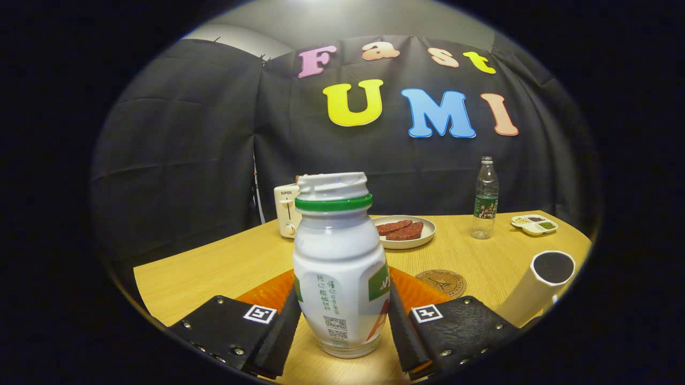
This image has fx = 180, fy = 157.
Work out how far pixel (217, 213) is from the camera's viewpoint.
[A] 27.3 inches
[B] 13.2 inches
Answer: A
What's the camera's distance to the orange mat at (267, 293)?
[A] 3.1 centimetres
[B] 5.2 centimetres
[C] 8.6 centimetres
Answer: C
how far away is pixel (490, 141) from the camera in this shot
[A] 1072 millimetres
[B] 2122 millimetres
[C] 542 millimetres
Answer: C
